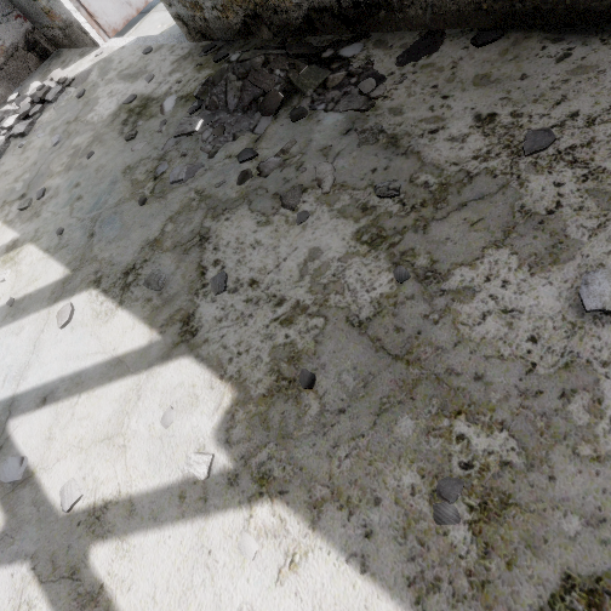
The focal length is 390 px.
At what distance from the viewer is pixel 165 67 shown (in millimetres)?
4669

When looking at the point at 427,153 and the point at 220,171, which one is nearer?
the point at 427,153

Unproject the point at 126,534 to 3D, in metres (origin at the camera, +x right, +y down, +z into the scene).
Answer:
(-0.90, 1.15, 2.10)

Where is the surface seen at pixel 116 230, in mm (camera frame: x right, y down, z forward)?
(-1622, -659, 3438)

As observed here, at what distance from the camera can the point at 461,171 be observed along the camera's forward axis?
7.09 feet

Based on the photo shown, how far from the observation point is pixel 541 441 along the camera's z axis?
1.47m

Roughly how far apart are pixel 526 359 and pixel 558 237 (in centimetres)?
63

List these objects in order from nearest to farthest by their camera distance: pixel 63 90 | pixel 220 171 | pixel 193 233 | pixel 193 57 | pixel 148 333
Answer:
pixel 148 333
pixel 193 233
pixel 220 171
pixel 193 57
pixel 63 90

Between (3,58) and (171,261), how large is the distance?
6.82 metres

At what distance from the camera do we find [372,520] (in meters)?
1.62

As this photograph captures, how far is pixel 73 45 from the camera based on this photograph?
662 cm

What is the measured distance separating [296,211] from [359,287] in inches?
31.6

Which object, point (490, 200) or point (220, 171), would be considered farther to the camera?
point (220, 171)

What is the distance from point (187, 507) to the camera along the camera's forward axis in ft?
6.60

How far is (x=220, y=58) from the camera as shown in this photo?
13.5 feet

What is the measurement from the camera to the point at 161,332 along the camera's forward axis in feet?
8.64

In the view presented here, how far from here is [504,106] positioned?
7.31ft

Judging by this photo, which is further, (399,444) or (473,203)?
(473,203)

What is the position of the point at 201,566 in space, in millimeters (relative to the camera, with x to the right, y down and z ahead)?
(-458, 1168, 1852)

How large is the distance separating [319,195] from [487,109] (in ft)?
3.86

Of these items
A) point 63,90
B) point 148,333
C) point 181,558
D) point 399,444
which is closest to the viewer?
point 399,444

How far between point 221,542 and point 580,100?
116 inches

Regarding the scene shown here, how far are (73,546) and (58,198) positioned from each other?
3432 millimetres
